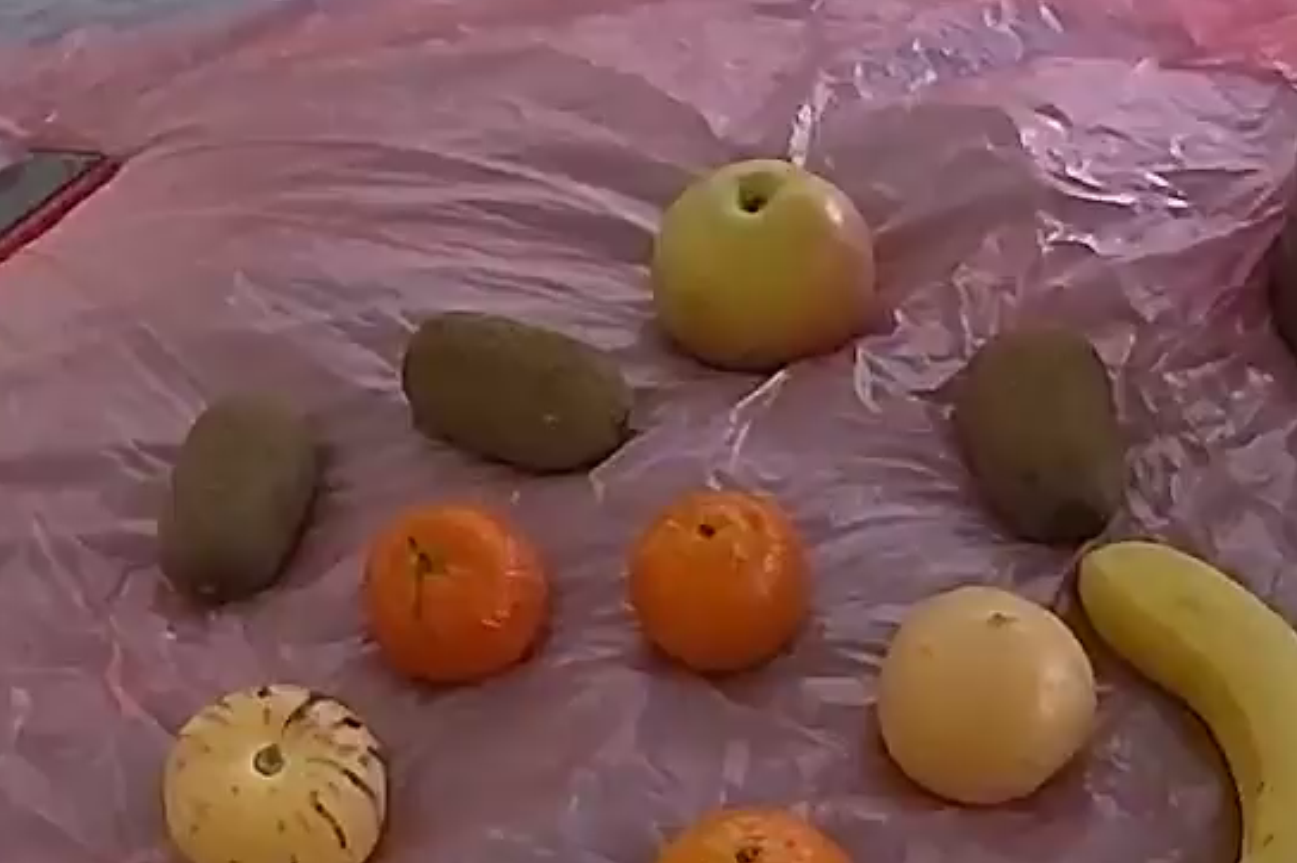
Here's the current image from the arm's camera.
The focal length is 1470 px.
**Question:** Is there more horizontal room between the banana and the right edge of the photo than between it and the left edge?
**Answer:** no

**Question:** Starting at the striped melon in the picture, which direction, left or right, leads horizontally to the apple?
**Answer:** right

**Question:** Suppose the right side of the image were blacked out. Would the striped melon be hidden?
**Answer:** no

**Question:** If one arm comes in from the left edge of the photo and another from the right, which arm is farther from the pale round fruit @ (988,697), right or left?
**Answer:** left

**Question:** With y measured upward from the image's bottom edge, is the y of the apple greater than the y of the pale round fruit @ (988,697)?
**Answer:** yes

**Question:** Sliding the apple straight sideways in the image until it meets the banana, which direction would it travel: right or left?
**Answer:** right

